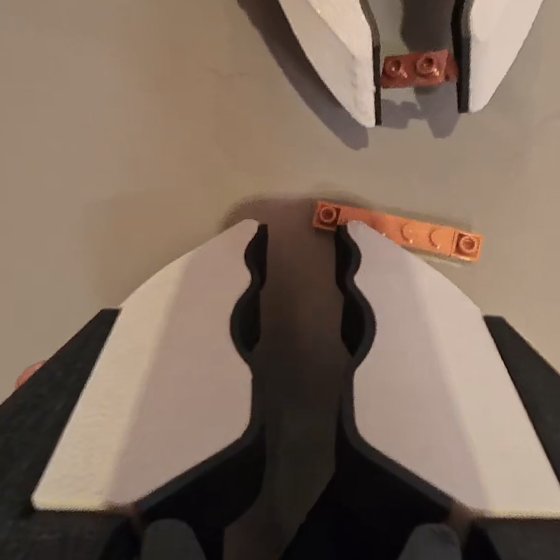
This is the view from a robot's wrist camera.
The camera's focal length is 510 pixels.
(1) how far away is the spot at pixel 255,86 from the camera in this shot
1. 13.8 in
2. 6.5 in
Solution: 2
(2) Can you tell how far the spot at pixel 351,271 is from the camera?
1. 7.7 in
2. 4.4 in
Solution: 2
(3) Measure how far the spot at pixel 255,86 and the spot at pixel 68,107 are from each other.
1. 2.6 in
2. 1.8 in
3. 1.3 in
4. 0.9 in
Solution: 1
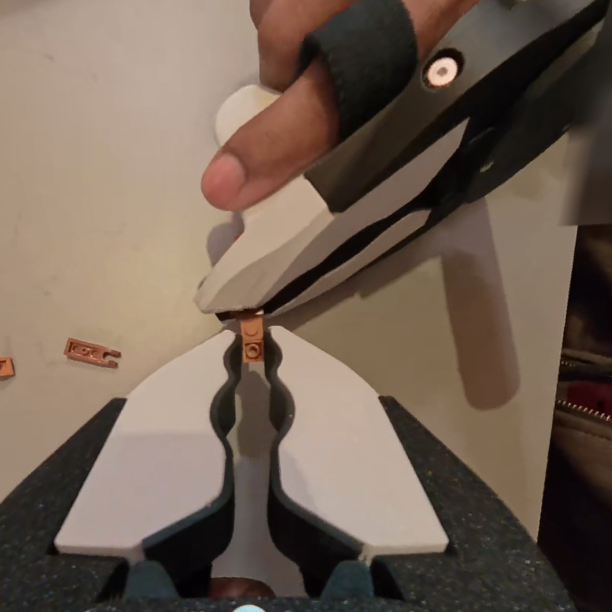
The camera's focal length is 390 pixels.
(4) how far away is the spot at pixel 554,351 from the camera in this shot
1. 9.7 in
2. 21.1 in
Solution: 1
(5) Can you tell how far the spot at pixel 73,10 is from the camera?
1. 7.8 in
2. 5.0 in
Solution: 1
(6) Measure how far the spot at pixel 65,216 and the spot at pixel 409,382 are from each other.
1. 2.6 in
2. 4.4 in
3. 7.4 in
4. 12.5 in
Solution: 3
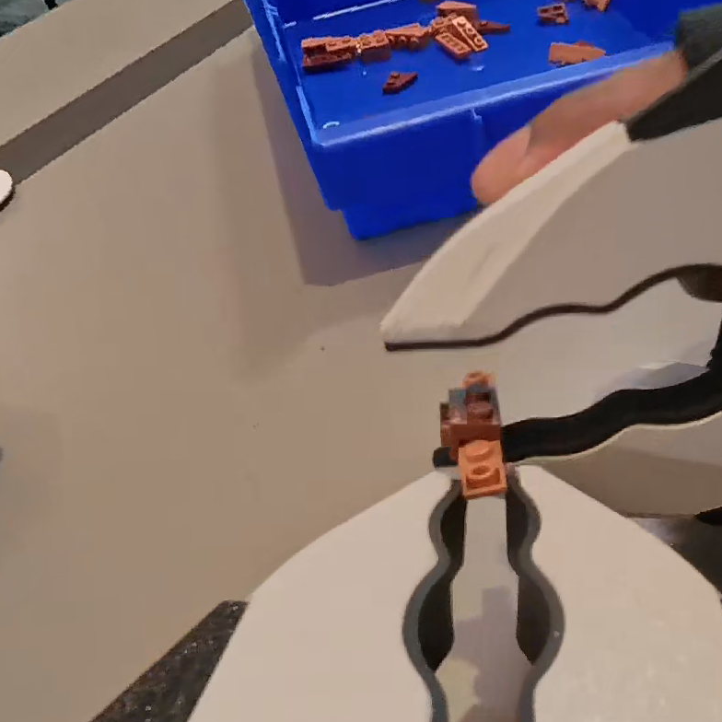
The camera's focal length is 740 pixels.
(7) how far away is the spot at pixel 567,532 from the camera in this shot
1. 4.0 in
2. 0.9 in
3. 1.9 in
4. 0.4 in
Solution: 1
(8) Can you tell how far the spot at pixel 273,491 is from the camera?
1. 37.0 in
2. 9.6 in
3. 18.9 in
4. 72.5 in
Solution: 2
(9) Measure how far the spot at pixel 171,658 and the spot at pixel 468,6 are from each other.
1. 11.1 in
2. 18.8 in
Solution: 2
